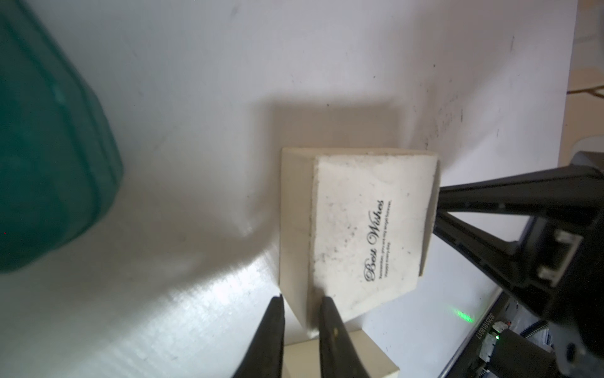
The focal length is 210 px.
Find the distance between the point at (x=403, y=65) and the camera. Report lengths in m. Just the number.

0.13

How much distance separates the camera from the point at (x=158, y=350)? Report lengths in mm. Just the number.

97

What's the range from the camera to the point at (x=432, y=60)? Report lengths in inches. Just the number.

6

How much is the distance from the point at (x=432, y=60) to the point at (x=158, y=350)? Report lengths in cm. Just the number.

22

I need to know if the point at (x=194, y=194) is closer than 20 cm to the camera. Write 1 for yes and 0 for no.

1

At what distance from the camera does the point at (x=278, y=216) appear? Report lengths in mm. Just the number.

113

